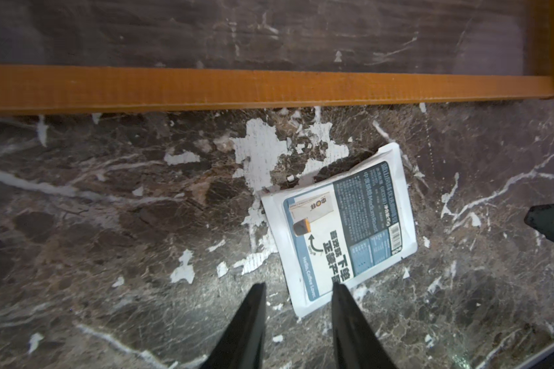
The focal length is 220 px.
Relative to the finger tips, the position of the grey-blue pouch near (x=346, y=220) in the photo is higher.
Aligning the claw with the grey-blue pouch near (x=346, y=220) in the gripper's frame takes 0.038 m to the right and 0.026 m down.
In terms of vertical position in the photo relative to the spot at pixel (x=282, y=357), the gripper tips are further up.
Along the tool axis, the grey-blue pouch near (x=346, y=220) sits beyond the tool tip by 0.080 m.
